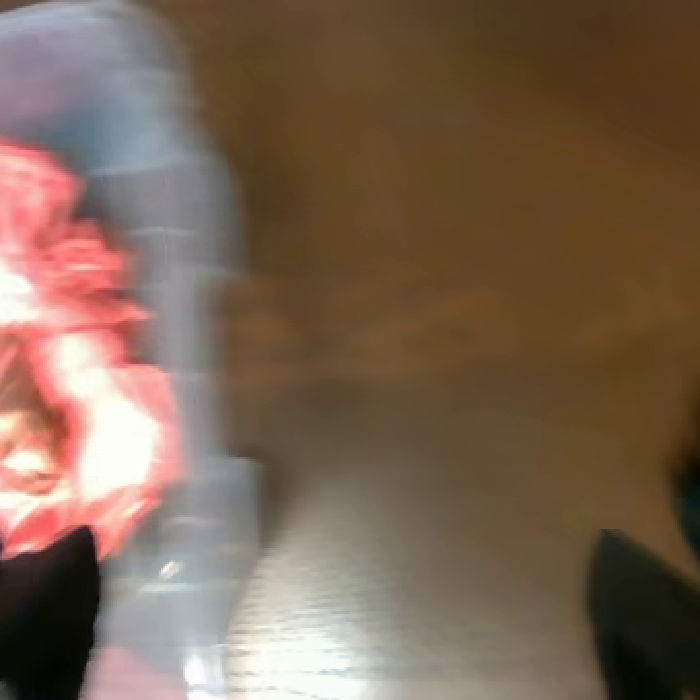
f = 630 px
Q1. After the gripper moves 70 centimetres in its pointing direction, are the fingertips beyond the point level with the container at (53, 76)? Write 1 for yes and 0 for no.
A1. 1

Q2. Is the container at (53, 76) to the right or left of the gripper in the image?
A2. left

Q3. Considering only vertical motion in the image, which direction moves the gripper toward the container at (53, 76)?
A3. up

